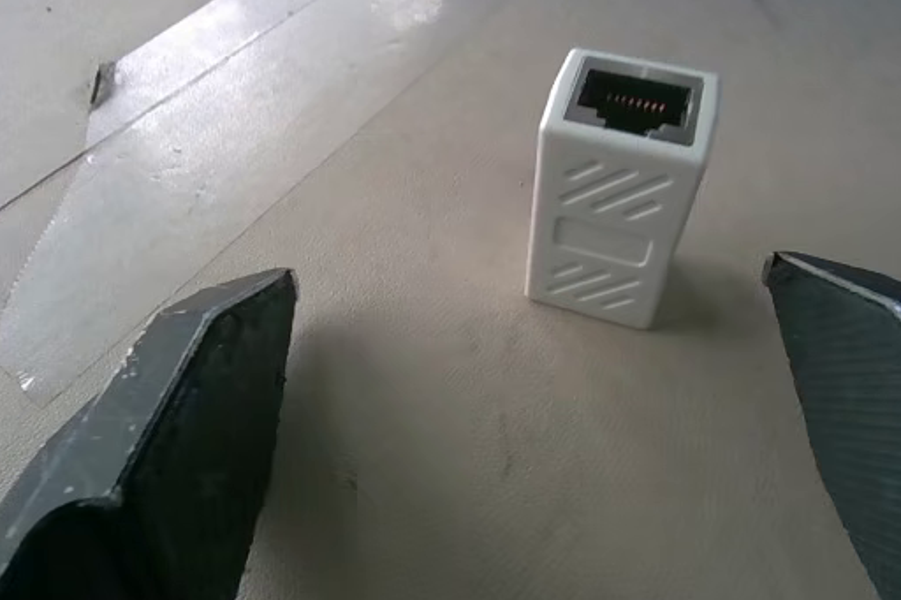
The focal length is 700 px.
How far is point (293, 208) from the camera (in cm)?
12.4
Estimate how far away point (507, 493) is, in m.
0.09
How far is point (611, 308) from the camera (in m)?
0.10
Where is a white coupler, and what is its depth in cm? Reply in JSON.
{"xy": [623, 192], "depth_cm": 8.7}
